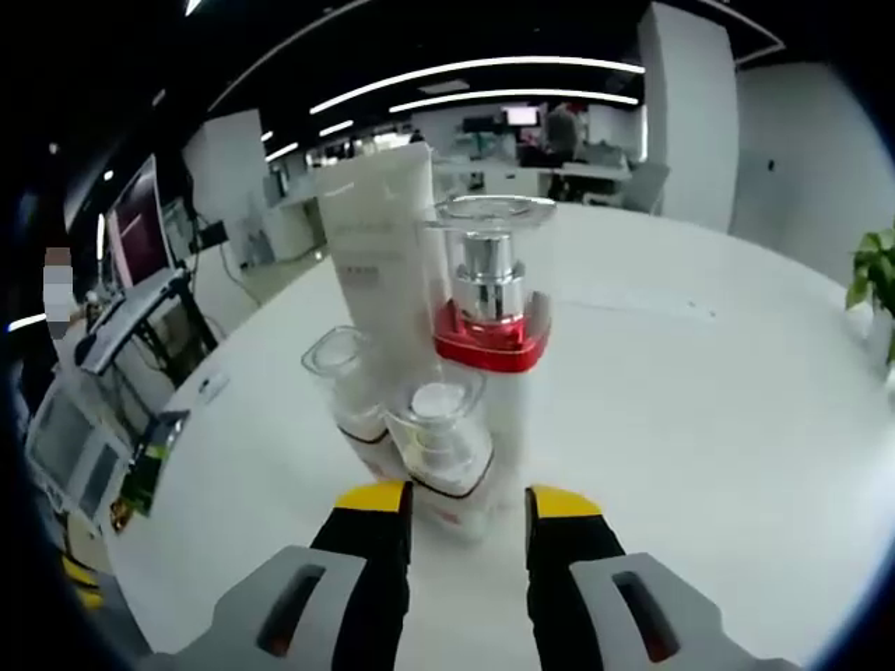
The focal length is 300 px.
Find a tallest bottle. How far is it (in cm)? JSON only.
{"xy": [485, 243], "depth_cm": 8.0}
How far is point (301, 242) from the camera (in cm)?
282.3
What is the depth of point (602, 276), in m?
0.396
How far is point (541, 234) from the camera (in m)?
0.545
